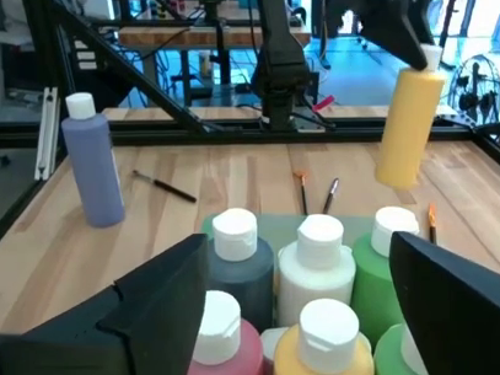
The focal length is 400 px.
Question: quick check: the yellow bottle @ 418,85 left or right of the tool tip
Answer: Right.

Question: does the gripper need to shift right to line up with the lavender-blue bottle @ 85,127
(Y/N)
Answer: N.

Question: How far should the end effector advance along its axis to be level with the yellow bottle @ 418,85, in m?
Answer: 0.345 m.

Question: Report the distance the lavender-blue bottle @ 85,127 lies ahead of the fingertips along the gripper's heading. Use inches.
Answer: 13.2 in.

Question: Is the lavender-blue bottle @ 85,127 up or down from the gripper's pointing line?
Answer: Down.

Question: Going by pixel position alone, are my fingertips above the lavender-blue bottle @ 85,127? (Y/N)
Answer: N.

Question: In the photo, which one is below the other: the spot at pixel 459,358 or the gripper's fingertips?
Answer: The spot at pixel 459,358.

